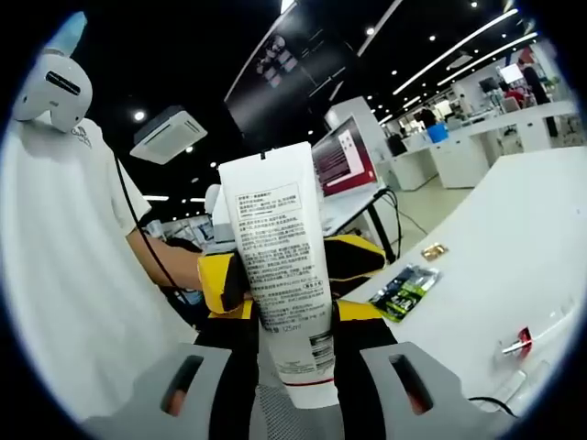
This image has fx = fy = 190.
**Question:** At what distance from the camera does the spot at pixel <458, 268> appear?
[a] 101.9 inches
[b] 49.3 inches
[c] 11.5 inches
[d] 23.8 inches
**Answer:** c

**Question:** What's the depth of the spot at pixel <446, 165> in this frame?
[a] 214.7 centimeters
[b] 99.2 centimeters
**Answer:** a

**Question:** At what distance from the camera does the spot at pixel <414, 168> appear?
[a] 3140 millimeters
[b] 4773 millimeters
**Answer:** a

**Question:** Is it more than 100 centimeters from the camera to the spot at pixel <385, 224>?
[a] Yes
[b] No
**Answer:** a

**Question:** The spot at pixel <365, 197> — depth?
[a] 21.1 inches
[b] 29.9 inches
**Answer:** a

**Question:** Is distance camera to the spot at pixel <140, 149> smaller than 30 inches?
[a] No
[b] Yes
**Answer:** a

